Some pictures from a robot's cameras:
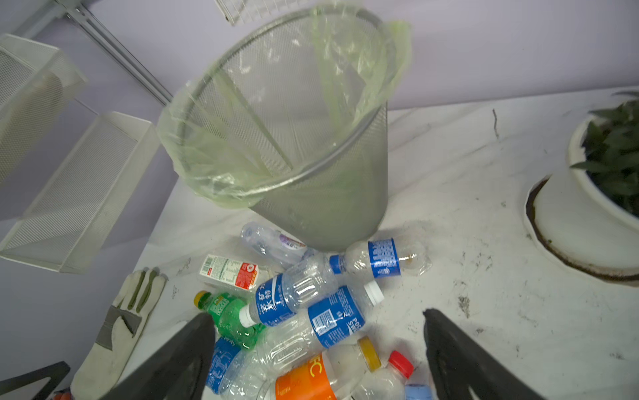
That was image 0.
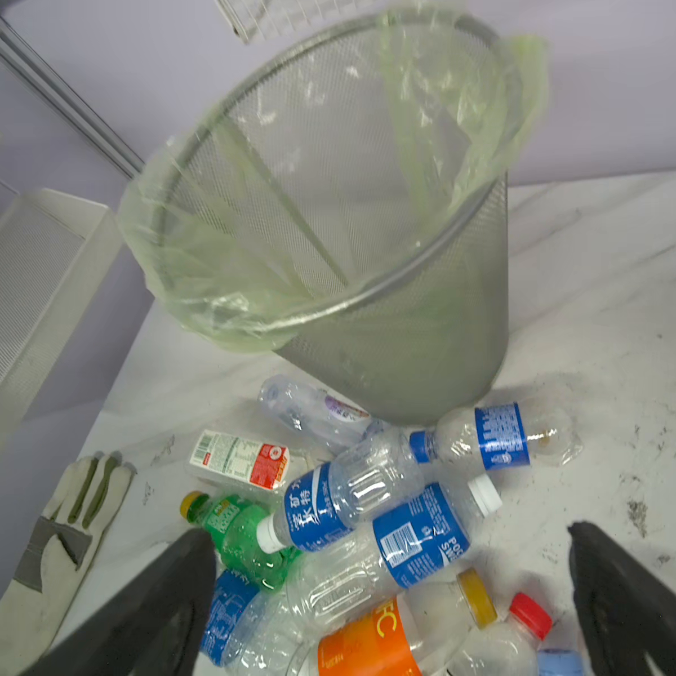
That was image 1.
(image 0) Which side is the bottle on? Left
